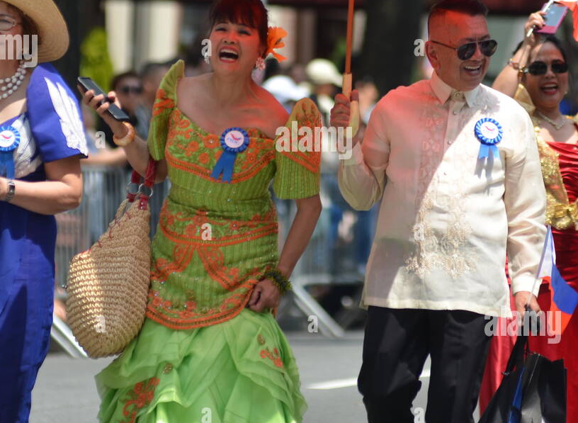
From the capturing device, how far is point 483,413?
10.9 meters

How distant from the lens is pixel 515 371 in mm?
10799

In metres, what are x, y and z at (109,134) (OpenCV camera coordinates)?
(-0.87, -0.37, 14.04)

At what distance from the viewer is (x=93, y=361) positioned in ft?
65.9

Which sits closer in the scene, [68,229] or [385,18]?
[68,229]

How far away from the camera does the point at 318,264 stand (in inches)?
965

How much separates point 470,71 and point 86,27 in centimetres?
3306

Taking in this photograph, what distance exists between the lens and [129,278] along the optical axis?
423 inches

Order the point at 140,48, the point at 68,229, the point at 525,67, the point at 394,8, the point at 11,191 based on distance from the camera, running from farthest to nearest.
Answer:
the point at 140,48, the point at 394,8, the point at 68,229, the point at 525,67, the point at 11,191

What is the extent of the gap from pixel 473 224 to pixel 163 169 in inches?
53.1

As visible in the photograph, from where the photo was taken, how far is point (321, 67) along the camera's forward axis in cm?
3150

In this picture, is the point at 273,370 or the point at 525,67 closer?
the point at 273,370

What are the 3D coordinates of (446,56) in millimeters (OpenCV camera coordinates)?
(599, -590, 11012)

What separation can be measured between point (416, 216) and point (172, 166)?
36.9 inches

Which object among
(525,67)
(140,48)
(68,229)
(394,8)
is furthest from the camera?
(140,48)

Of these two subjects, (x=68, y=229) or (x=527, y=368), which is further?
(x=68, y=229)

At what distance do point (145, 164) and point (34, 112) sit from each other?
2.78 feet

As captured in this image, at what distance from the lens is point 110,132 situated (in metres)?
11.5

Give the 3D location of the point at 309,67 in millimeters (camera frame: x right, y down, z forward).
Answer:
(232, -1651, 33262)

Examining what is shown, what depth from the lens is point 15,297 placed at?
10.4 metres

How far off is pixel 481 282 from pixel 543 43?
283 cm

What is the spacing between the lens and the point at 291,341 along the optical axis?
22.9m

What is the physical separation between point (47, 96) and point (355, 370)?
30.7 feet
